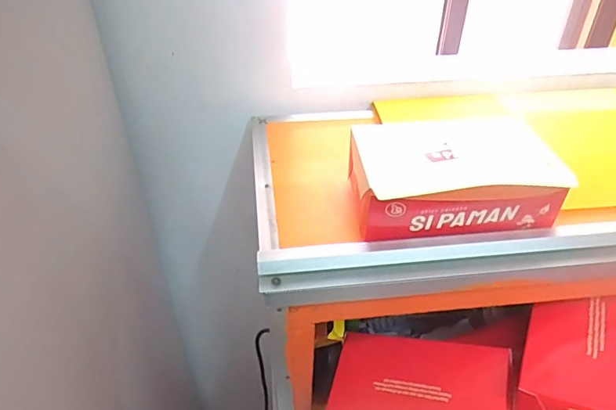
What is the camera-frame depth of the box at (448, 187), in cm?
44.4
